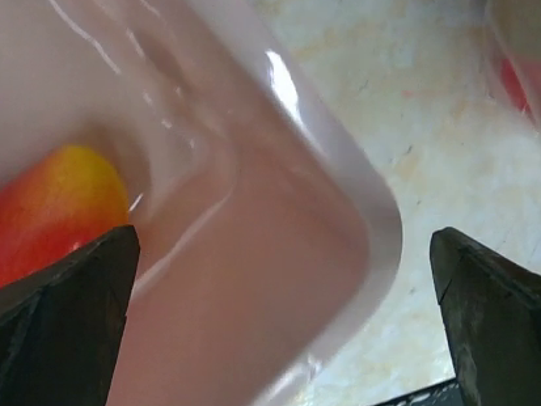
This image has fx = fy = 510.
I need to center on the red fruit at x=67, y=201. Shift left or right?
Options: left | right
left
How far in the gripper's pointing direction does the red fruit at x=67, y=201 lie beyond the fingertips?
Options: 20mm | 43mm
43mm
